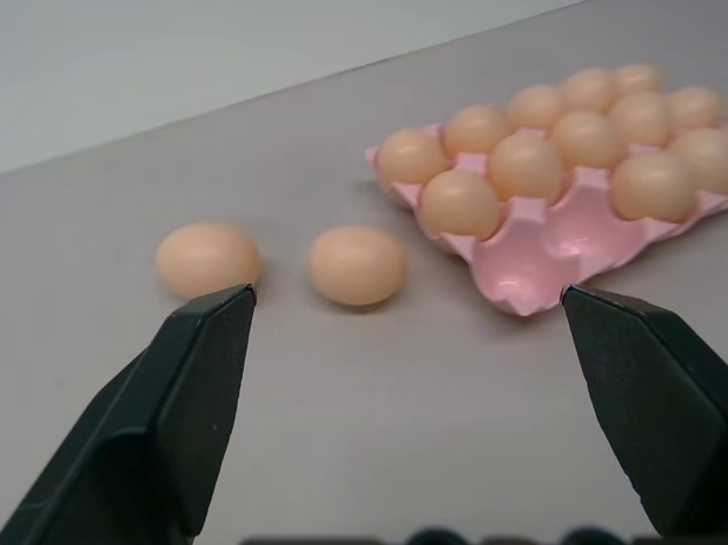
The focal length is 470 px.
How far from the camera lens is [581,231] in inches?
9.60

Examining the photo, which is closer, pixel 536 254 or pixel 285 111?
pixel 536 254

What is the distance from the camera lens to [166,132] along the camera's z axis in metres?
0.32

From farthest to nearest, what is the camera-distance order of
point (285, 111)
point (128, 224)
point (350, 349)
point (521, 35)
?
point (521, 35)
point (285, 111)
point (128, 224)
point (350, 349)

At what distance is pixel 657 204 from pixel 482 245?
0.288 ft

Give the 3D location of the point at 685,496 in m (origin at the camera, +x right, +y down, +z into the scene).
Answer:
(0.046, 0.032, 0.066)

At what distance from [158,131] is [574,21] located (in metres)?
0.43

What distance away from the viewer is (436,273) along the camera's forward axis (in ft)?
0.79

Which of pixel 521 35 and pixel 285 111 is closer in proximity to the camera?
pixel 285 111

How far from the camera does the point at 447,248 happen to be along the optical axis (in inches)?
9.22

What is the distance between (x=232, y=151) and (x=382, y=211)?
0.11 m

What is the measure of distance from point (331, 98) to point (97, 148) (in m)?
0.17

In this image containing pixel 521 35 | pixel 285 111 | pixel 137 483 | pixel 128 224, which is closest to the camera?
pixel 137 483

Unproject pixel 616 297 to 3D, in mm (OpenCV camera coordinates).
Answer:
(47, 5, 87)

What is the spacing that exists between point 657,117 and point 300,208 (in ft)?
0.71

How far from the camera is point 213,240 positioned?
0.21m

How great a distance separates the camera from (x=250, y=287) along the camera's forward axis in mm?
98

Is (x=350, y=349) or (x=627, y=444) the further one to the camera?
(x=350, y=349)

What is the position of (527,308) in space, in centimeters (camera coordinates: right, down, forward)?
(6.9, 1.6, 19.6)

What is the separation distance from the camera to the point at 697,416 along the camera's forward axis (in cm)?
6.2

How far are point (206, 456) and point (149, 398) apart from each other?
0.02 meters

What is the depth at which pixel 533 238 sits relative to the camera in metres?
0.23

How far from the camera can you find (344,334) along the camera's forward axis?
8.35 inches
